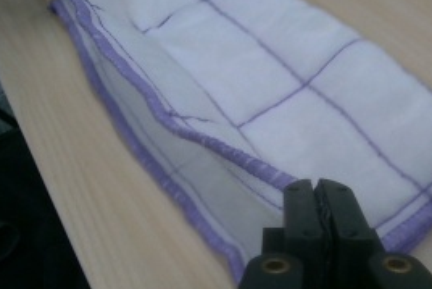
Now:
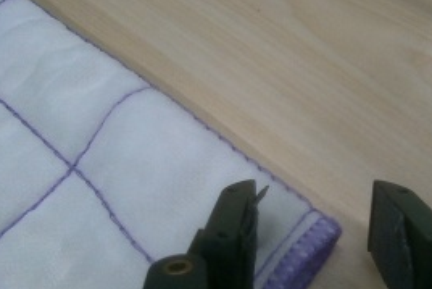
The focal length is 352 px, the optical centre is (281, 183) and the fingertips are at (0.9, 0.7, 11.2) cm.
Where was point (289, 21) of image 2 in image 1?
out of view
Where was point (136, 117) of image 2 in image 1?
[360, 56]
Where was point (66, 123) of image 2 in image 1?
[306, 54]
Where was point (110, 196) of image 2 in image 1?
[342, 101]
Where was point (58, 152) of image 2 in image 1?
[295, 73]
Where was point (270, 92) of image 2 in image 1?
out of view
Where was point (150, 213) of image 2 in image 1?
[372, 116]
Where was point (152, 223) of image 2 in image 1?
[373, 122]
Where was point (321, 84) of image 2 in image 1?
out of view
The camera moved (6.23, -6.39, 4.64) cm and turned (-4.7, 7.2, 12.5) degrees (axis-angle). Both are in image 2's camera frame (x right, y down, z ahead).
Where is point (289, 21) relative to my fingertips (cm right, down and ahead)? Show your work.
Same point in image 1: out of view, so can't triangulate
Depth by eye: about 16.4 cm
Right of the camera = (x - centre x) * depth / focal length = (289 - 281) * 16.4 / 352 = 0.4 cm
Down from the camera = (y - centre y) * depth / focal length = (21 - 183) * 16.4 / 352 = -7.5 cm
From the fingertips = (right, down, depth) - fingertips = (0.4, -7.5, 16.4) - (0.9, 0.7, 11.2) = (-0.5, -8.2, 5.2) cm
Would closing now pinch that exact spot? no
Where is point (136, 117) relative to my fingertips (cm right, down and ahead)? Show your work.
Same point in image 1: (360, 56)
Lens distortion: small
With the camera's turn undone = (360, 56) rotated by (4.7, -7.2, -12.5) degrees = (284, 15)
Shift in x = 284 - 136 = 148 px
Pixels from centre = 284 - 281 = 3 px
Depth = (focal length * move right - pixels from centre * move ahead) / shift = (352 * 6.23 - 3 * 4.64) / 148 = (2192.96 - 13.92) / 148 = 2179.04 / 148 = 14.7 cm
Right of the camera = (x - centre x) * depth / focal length = (136 - 281) * 14.7 / 352 = -6.1 cm
Down from the camera = (y - centre y) * depth / focal length = (117 - 183) * 14.7 / 352 = -2.8 cm
From the fingertips = (right, down, depth) - fingertips = (-6.1, -2.8, 14.7) - (0.9, 0.7, 11.2) = (-7.0, -3.5, 3.5) cm
Would closing now pinch that exact spot? no
